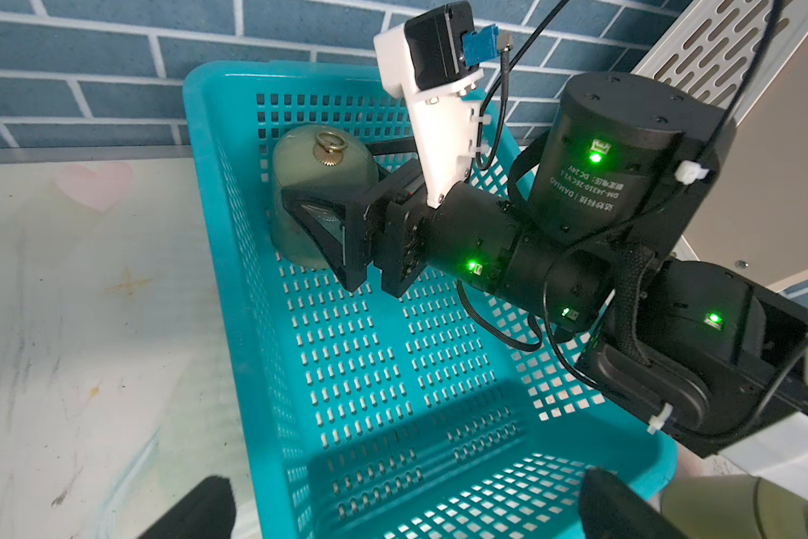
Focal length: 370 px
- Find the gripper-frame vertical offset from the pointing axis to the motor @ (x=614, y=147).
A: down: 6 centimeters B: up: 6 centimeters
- B: up: 6 centimeters
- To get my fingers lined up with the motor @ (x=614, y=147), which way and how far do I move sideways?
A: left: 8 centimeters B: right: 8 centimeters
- B: right: 8 centimeters
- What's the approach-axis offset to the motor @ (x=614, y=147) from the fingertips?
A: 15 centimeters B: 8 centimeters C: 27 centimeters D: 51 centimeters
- B: 8 centimeters
